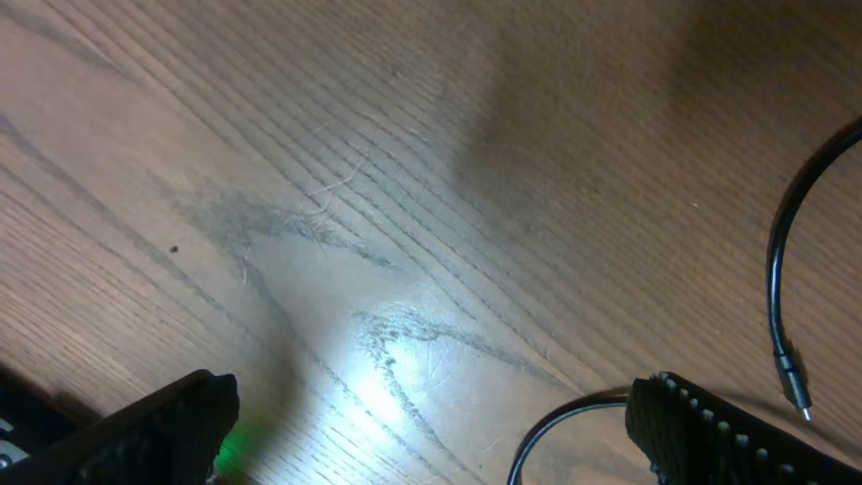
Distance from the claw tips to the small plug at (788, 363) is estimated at seven inches.
